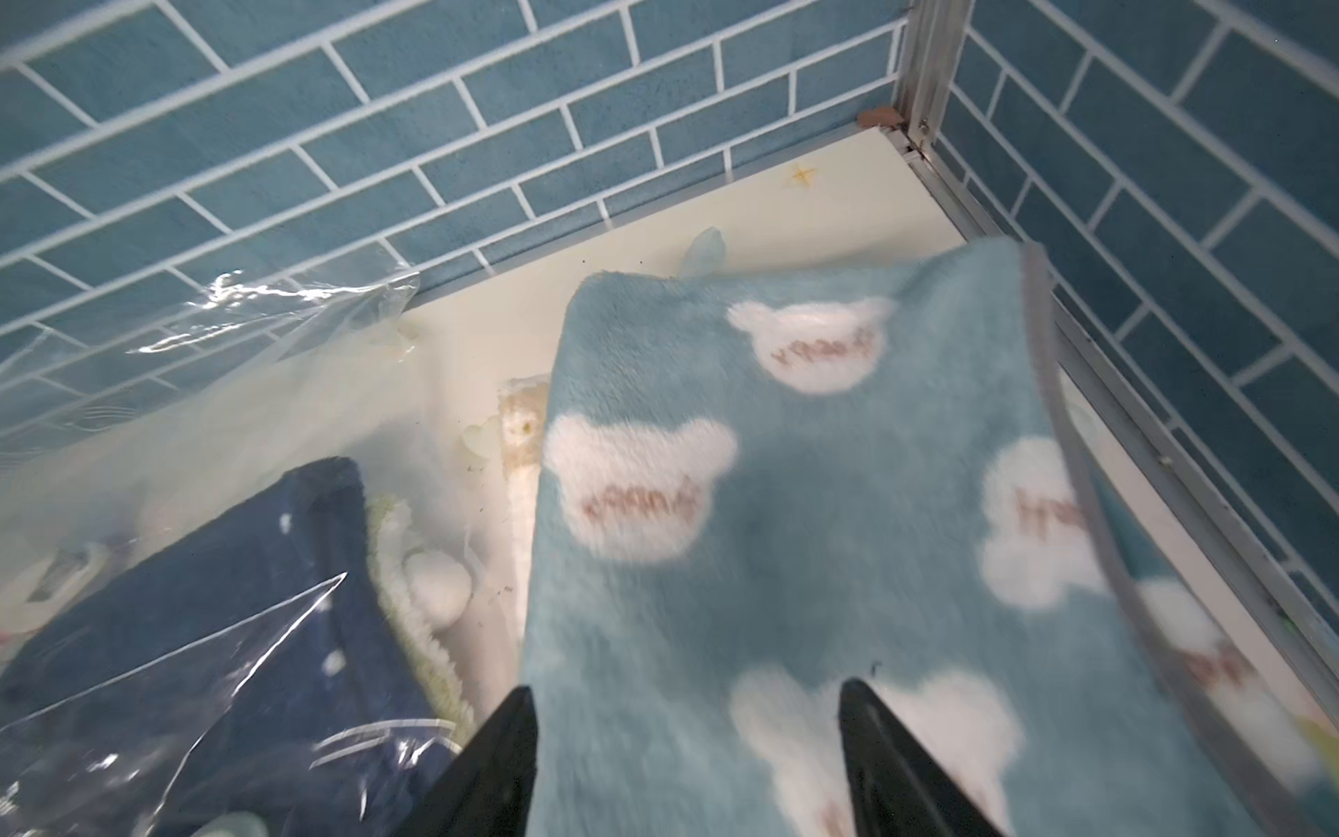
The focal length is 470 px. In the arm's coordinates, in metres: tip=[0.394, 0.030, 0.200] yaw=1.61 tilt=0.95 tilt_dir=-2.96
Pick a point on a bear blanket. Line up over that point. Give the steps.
Bear blanket: at (798, 508)
Where the gripper would land: (718, 694)
Error right in the image ≈ 0.033 m
Error up in the image ≈ 0.060 m
Image right, in the arm's axes = (cos(yaw), sin(yaw)) = (cos(1.61), sin(1.61)) = (-0.039, 0.999)
Image up, in the arm's axes = (-sin(yaw), cos(yaw)) = (-0.999, -0.039)
Move = error right * image right + error up * image up = 0.033 * (-0.039, 0.999) + 0.060 * (-0.999, -0.039) = (-0.061, 0.031) m
Target = tip + move = (0.394, 0.030) + (-0.061, 0.031) = (0.333, 0.061) m
Distance to move = sqrt((-0.061)^2 + 0.031^2) = 0.068 m
Already lined up (within 0.02 m)? 0.068 >= 0.02, so no
